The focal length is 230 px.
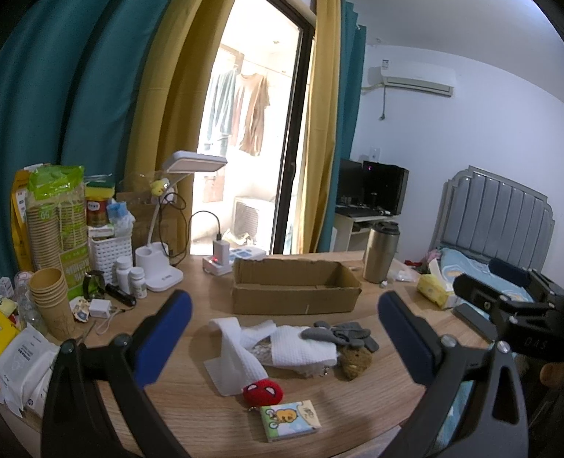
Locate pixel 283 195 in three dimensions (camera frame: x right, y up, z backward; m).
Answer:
(0.012, 0.222, -1.506)

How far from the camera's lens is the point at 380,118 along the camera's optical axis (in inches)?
80.75

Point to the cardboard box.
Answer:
[296,286]

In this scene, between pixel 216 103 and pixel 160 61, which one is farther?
pixel 216 103

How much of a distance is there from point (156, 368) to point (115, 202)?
45.2cm

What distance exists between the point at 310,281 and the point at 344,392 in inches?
12.21

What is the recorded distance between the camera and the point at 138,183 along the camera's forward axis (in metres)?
0.532

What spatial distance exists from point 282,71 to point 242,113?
0.666m

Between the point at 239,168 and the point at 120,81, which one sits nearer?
the point at 120,81

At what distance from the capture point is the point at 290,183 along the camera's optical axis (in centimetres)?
148.1

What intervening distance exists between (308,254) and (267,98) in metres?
1.575

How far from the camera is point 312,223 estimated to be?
4.212 ft

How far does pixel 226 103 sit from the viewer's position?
1.499m

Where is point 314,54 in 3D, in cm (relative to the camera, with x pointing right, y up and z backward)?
(18.8, 102.8, -102.4)

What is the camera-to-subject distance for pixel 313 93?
106.5cm

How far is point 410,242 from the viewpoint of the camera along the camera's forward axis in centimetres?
209.8

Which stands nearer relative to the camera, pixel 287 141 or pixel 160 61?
pixel 160 61

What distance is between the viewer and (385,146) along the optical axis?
81.73 inches
